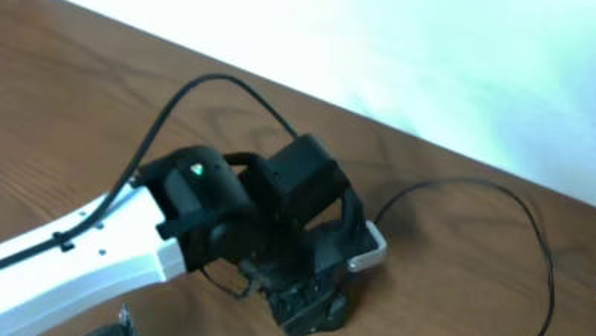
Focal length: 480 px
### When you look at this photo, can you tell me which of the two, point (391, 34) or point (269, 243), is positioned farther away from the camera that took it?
point (391, 34)

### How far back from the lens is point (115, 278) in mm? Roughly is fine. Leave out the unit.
332

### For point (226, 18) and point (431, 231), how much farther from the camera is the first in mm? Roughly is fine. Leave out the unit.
125

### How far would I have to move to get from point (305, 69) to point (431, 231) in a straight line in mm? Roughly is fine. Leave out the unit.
299

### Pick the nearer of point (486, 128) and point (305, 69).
point (486, 128)

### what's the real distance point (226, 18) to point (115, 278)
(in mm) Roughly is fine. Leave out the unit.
494

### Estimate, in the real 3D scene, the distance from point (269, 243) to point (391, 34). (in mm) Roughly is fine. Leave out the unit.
301

